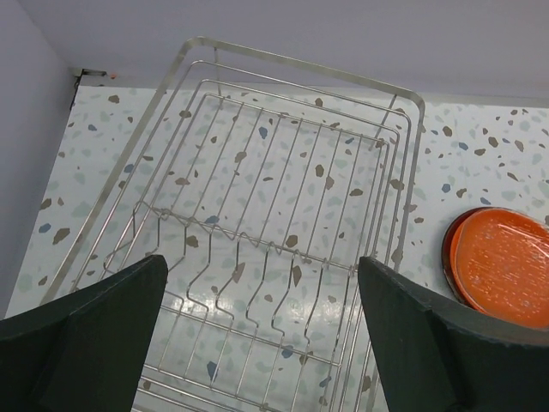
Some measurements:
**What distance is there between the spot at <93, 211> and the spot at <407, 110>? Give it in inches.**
approximately 18.2 in

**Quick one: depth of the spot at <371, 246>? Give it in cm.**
approximately 44.2 cm

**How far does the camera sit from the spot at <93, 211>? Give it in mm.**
approximately 345 mm

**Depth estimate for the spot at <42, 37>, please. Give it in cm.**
approximately 48.8 cm

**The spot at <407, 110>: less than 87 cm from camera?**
yes

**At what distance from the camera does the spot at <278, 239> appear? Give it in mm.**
approximately 442 mm

